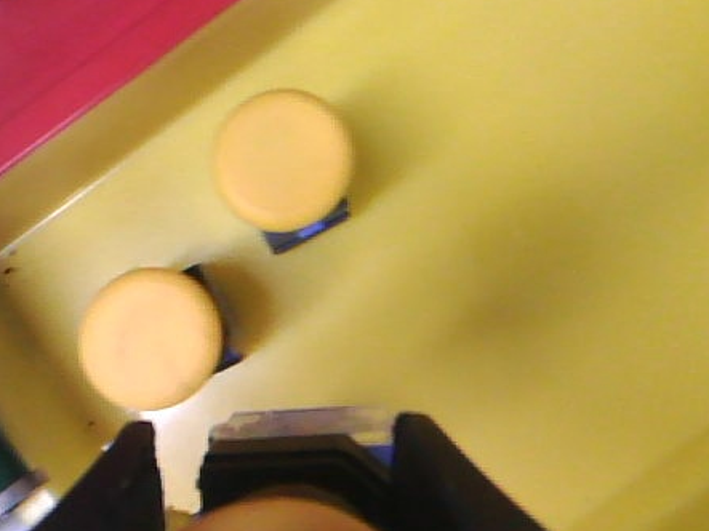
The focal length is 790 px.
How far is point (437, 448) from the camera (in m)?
0.101
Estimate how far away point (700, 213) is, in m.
0.276
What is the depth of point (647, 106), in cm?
27.9
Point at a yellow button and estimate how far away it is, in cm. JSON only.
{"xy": [284, 147], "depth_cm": 20.9}
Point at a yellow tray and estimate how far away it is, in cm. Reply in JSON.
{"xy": [554, 275], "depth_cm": 27.8}
